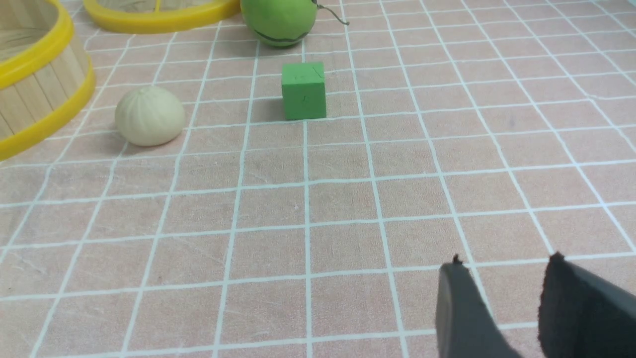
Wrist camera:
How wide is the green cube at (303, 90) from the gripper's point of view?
About 1.4 inches.
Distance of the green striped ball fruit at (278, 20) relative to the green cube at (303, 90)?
About 4.5 inches.
